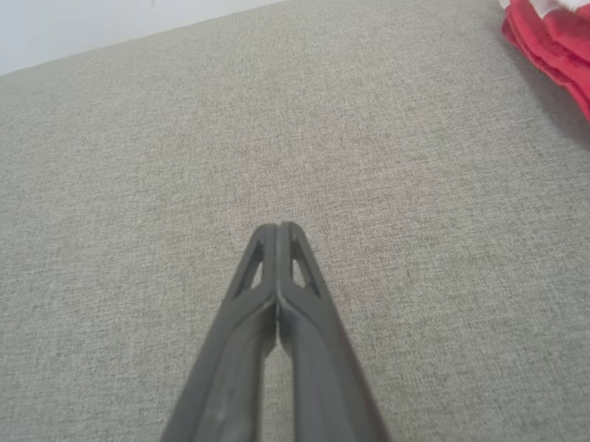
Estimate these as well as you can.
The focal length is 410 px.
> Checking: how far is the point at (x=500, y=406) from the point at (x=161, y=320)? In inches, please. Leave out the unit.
4.6
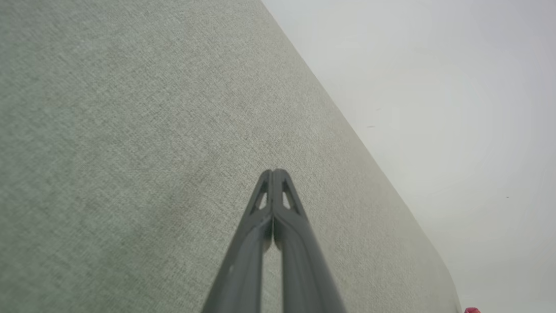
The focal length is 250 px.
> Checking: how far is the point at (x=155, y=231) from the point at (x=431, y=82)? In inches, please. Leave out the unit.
24.7
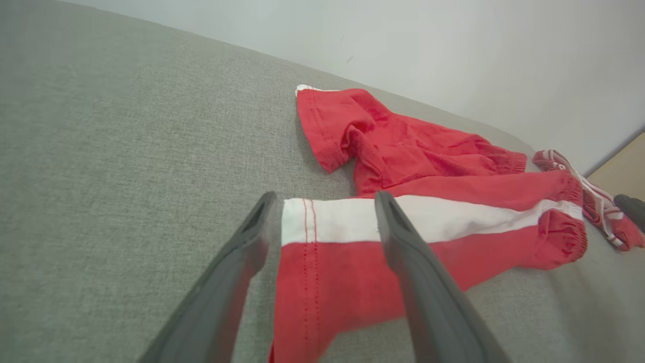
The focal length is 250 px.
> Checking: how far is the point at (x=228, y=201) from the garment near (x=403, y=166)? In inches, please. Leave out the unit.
5.4
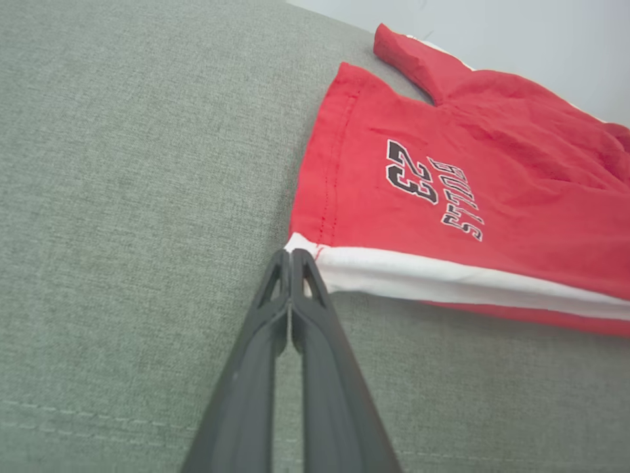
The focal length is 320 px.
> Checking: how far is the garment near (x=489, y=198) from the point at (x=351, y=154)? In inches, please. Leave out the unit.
3.9
